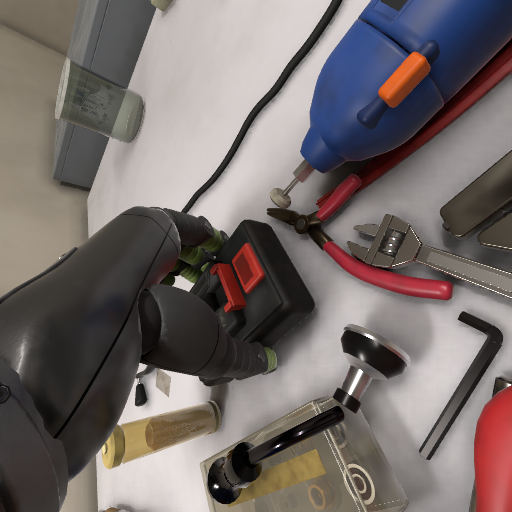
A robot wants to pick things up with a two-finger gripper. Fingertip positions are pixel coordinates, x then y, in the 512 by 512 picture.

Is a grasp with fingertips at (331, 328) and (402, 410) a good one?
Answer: Yes

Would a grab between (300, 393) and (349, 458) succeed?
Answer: Yes

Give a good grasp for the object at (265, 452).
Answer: [[310, 384], [363, 453]]

